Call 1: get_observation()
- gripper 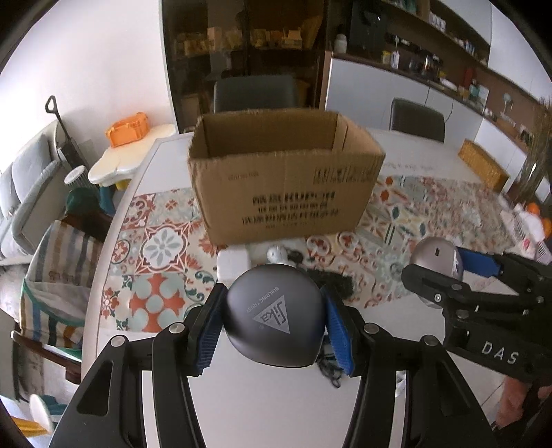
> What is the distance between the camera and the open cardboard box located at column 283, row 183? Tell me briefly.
Depth: 23.0 cm.
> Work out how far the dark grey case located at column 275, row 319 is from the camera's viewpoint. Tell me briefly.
9.3 cm from the camera.
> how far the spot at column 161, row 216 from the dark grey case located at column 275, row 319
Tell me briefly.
Estimated: 34.2 cm.
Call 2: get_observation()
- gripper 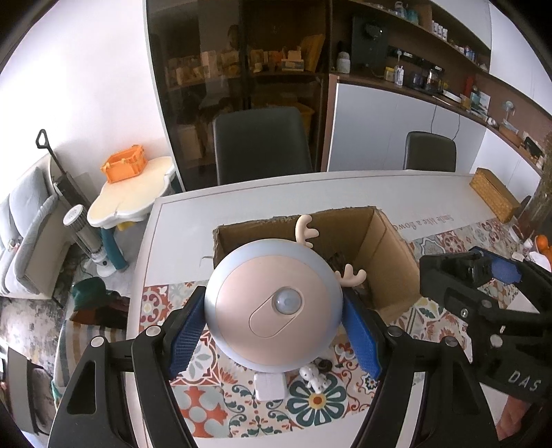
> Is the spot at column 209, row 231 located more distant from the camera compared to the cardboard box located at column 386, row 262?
yes
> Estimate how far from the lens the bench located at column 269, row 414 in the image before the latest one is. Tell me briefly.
It's 17.3 cm away.
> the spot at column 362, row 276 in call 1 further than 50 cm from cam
no
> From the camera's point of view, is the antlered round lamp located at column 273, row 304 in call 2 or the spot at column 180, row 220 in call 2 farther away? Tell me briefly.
The farther one is the spot at column 180, row 220 in call 2.
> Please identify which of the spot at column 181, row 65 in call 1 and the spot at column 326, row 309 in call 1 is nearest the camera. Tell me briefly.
The closer one is the spot at column 326, row 309 in call 1.
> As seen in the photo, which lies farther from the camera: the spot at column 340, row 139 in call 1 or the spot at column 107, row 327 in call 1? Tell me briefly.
The spot at column 340, row 139 in call 1 is further away.
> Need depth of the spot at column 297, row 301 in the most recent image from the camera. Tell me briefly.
It's about 8.7 cm away.
